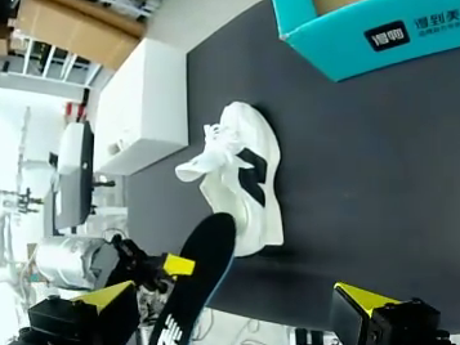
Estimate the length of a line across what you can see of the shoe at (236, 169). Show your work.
Physical size ≈ 23.6 cm
Endpoints: (205, 127), (282, 230)
Size in the image = √((282 − 205)² + (230 − 127)²) = 129 px
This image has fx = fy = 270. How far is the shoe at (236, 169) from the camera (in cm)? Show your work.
Depth = focal length × physical size ÷ size in the image = 270 × 23.6 ÷ 129 = 49.4 cm
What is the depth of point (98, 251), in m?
0.419
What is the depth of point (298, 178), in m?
0.461
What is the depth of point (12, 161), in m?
3.515
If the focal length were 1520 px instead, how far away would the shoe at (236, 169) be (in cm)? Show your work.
Depth = focal length × physical size ÷ size in the image = 1520 × 23.6 ÷ 129 = 278.1 cm
